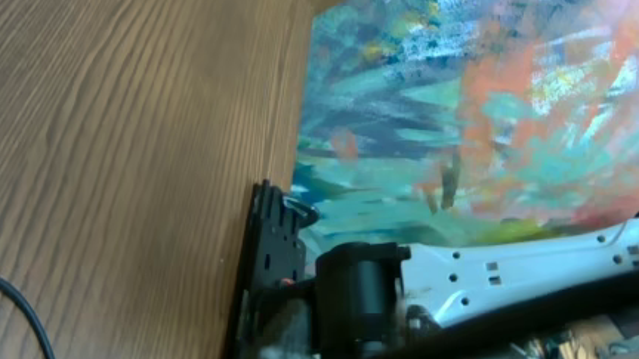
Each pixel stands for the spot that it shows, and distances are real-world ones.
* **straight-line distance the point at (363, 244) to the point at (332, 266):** 3.0 centimetres
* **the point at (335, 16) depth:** 83.9 centimetres
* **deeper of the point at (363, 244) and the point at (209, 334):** the point at (209, 334)
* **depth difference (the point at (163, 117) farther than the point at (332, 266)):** 11.0 centimetres
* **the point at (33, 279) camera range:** 33.0 centimetres
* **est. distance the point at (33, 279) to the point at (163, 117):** 18.6 centimetres
